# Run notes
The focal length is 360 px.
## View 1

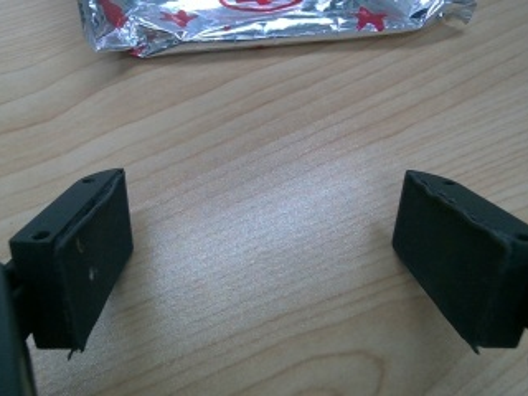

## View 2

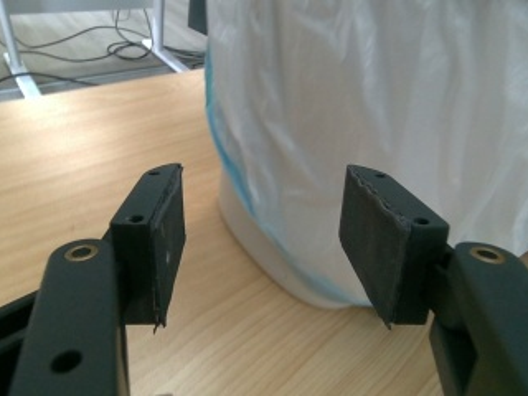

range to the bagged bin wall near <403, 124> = 16 centimeters
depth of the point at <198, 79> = 56 centimeters
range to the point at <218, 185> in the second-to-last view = 11 centimeters
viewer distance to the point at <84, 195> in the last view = 34 centimeters
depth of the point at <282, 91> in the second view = 21 centimeters
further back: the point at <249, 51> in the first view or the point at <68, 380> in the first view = The point at <249, 51> in the first view
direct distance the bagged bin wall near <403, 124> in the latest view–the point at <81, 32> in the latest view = 243 centimeters
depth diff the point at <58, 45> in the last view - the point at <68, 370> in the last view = 184 centimeters
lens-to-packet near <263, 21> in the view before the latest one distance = 14 centimeters
